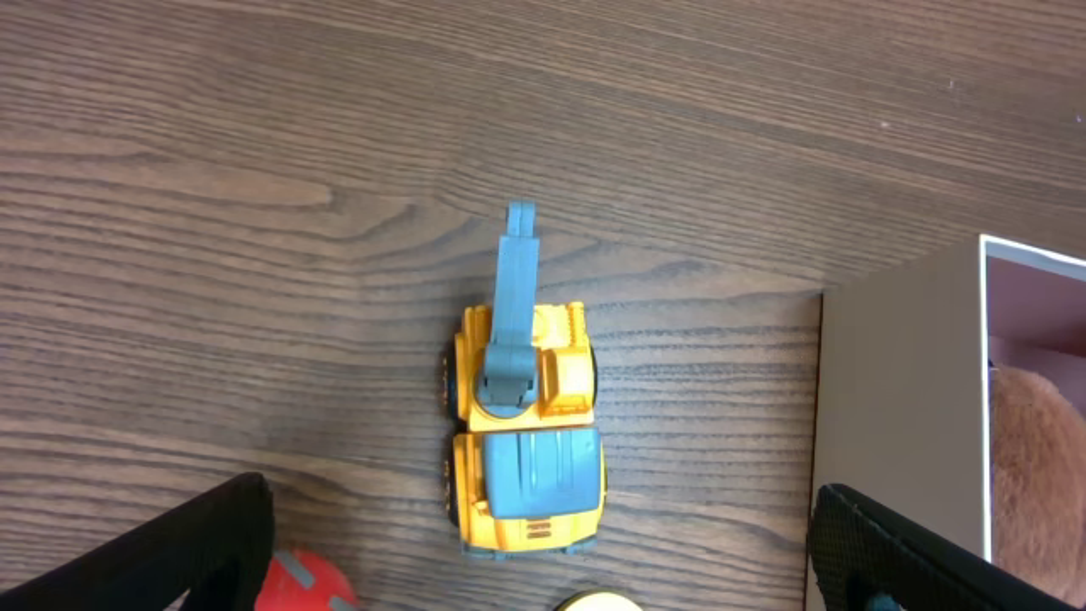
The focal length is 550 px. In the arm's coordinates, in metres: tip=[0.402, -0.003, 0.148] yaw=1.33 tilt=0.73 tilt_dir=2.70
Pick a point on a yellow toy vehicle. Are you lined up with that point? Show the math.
Yellow toy vehicle: at (526, 472)
Where the gripper would land, going straight down: (493, 476)
Gap right in the image ≈ 0.011 m
Gap up in the image ≈ 0.002 m
Image right, in the arm's axes = (cos(yaw), sin(yaw)) = (cos(1.33), sin(1.33)) = (0.238, 0.971)
Image up, in the arm's axes = (-sin(yaw), cos(yaw)) = (-0.971, 0.238)
Move = gap right × image right + gap up × image up = 0.011 × (0.238, 0.971) + 0.002 × (-0.971, 0.238) = (0.001, 0.011) m
New position = tip + move = (0.402, -0.003) + (0.001, 0.011) = (0.403, 0.008) m
Distance to move = √(0.001² + 0.011²) = 0.011 m
Lined up (within 0.02 m)? 0.011 < 0.02, so yes
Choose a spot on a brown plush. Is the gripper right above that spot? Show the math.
Brown plush: at (1039, 426)
Where the gripper would land, going straight down: (493, 476)
Gap right in the image ≈ 0.206 m
Gap up in the image ≈ 0.019 m
Image right, in the arm's axes = (cos(yaw), sin(yaw)) = (cos(1.33), sin(1.33)) = (0.238, 0.971)
Image up, in the arm's axes = (-sin(yaw), cos(yaw)) = (-0.971, 0.238)
Move = gap right × image right + gap up × image up = 0.206 × (0.238, 0.971) + 0.019 × (-0.971, 0.238) = (0.031, 0.205) m
New position = tip + move = (0.402, -0.003) + (0.031, 0.205) = (0.433, 0.202) m
Distance to move = √(0.031² + 0.205²) = 0.207 m
Lined up (within 0.02 m)? 0.207 ≥ 0.02, so no
